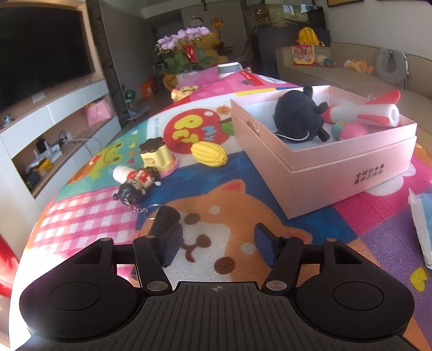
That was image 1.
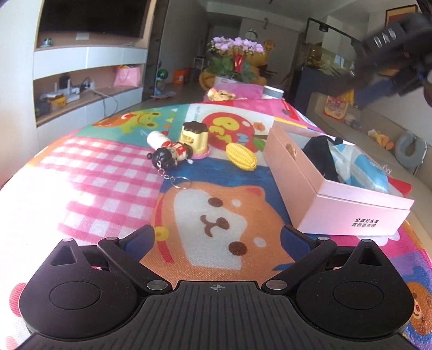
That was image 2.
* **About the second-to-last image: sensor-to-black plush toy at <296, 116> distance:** 24.7 cm.
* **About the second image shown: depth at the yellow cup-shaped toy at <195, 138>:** 28.7 cm.
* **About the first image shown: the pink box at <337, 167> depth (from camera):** 14.8 cm.
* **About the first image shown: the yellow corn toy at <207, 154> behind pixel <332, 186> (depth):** 9.6 cm.
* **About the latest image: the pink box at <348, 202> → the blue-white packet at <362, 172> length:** 6.5 cm.
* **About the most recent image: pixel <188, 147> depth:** 28.2 cm.
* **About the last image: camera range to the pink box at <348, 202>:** 17.7 cm.
